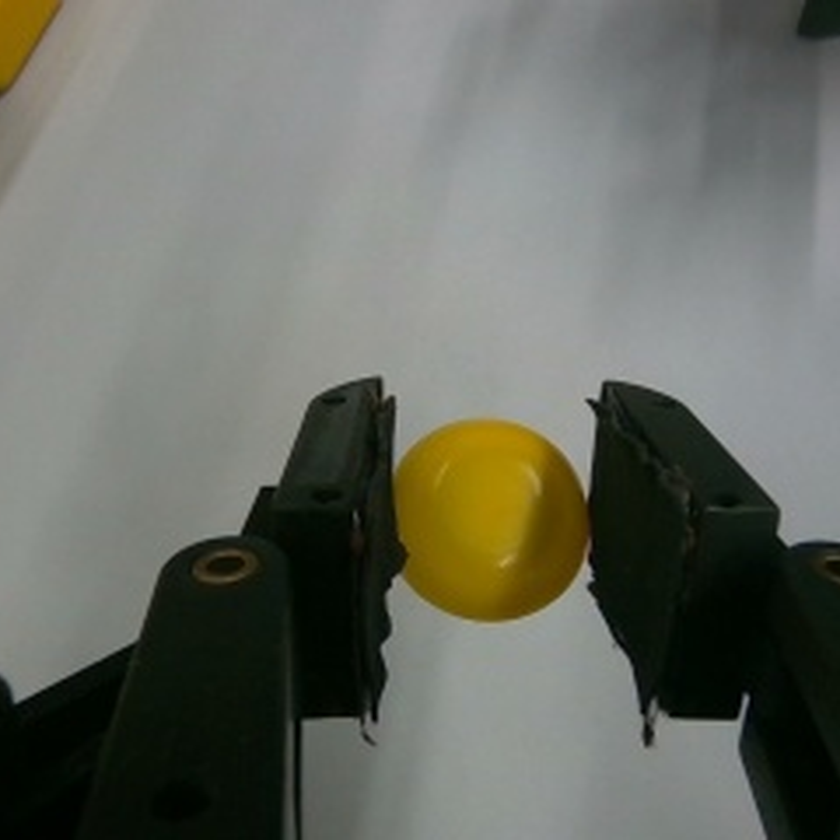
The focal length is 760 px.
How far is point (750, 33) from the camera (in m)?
0.290
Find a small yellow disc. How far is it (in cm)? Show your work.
Pixel: (488, 498)
Edge pixels: (491, 421), (491, 621)
Span in the image = 621 - 421 = 200 px
Real span ≈ 2.4 cm
Distance from the camera = focal length · real span / span in the image = 760 · 2.4 / 200 = 9.1 cm
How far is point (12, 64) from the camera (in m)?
0.274
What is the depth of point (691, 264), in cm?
24.8
